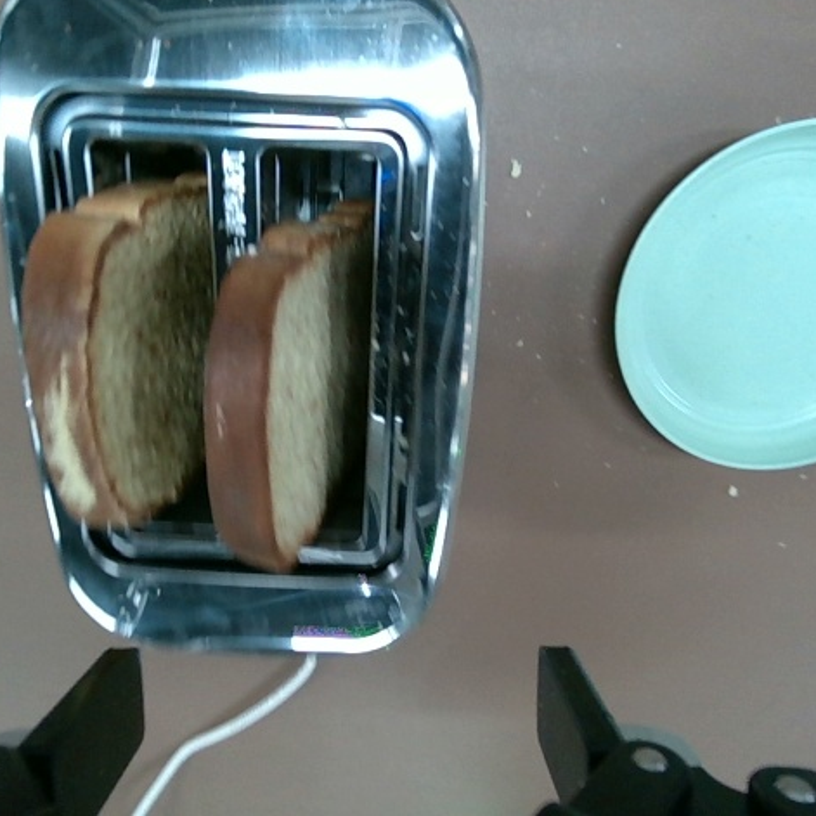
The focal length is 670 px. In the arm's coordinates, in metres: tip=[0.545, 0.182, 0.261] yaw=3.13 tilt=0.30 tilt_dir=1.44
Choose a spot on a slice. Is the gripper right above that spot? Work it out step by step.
Slice: at (120, 271)
Going straight down, the gripper lands at: (364, 490)
Offset right in the image ≈ -0.064 m
Offset up in the image ≈ 0.085 m
Image right, in the arm's axes = (cos(yaw), sin(yaw)) = (cos(3.13), sin(3.13)) = (-1.000, 0.012)
Image up, in the arm's axes = (-sin(yaw), cos(yaw)) = (-0.012, -1.000)
Move = offset right × image right + offset up × image up = -0.064 × (-1.000, 0.012) + 0.085 × (-0.012, -1.000) = (0.063, -0.086) m
Target = tip + move = (0.545, 0.182) + (0.063, -0.086) = (0.608, 0.096) m
Distance to move = √(0.063² + (-0.086)²) = 0.107 m
Lined up (within 0.02 m)? 0.107 ≥ 0.02, so no
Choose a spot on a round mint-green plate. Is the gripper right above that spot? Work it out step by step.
Round mint-green plate: at (773, 321)
Going straight down, the gripper lands at: (364, 490)
Offset right in the image ≈ 0.232 m
Offset up in the image ≈ 0.016 m
Image right, in the arm's axes = (cos(yaw), sin(yaw)) = (cos(3.13), sin(3.13)) = (-1.000, 0.012)
Image up, in the arm's axes = (-sin(yaw), cos(yaw)) = (-0.012, -1.000)
Move = offset right × image right + offset up × image up = 0.232 × (-1.000, 0.012) + 0.016 × (-0.012, -1.000) = (-0.232, -0.013) m
Target = tip + move = (0.545, 0.182) + (-0.232, -0.013) = (0.313, 0.169) m
Distance to move = √((-0.232)² + (-0.013)²) = 0.232 m
Lined up (within 0.02 m)? 0.232 ≥ 0.02, so no
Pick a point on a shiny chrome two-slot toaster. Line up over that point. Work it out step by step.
Shiny chrome two-slot toaster: at (312, 96)
Going straight down, the gripper lands at: (364, 490)
Offset right in the image ≈ -0.011 m
Offset up in the image ≈ 0.131 m
Image right, in the arm's axes = (cos(yaw), sin(yaw)) = (cos(3.13), sin(3.13)) = (-1.000, 0.012)
Image up, in the arm's axes = (-sin(yaw), cos(yaw)) = (-0.012, -1.000)
Move = offset right × image right + offset up × image up = -0.011 × (-1.000, 0.012) + 0.131 × (-0.012, -1.000) = (0.009, -0.131) m
Target = tip + move = (0.545, 0.182) + (0.009, -0.131) = (0.554, 0.051) m
Distance to move = √(0.009² + (-0.131)²) = 0.131 m
Lined up to begin with (within 0.02 m)? 0.131 ≥ 0.02, so no
